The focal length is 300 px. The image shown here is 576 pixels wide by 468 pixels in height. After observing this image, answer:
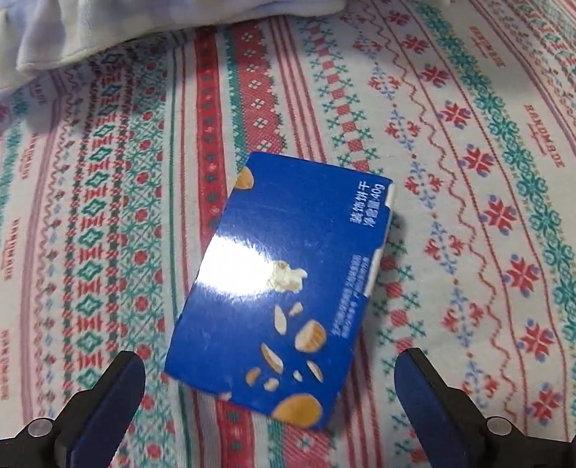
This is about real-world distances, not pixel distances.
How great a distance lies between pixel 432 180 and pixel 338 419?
0.364ft

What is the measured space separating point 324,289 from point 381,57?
14.7cm

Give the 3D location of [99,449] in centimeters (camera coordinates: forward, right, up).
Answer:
(6.2, -5.0, -5.7)

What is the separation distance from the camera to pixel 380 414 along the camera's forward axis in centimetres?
11.0

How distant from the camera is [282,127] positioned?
0.157 m

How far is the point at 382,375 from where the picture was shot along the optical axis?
115 millimetres

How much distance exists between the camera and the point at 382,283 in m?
0.126

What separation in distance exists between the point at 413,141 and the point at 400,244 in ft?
0.179

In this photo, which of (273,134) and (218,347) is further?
(273,134)

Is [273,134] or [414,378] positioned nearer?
[414,378]

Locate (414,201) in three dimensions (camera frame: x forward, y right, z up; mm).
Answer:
(137, 57, 15)

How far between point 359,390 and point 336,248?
57 mm

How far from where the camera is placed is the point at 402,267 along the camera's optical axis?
12.8cm

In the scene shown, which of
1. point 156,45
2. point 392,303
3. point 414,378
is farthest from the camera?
point 156,45

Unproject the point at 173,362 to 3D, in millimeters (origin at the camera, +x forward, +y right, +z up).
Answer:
(104, -41, -45)

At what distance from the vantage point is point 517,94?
0.490ft

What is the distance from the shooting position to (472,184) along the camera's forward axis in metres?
0.136

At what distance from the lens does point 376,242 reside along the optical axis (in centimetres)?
11.0

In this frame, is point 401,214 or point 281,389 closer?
point 281,389

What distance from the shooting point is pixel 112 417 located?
0.239ft

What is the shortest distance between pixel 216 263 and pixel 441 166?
4.38 inches

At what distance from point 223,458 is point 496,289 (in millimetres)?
136

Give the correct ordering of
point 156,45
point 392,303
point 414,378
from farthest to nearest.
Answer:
point 156,45 → point 392,303 → point 414,378
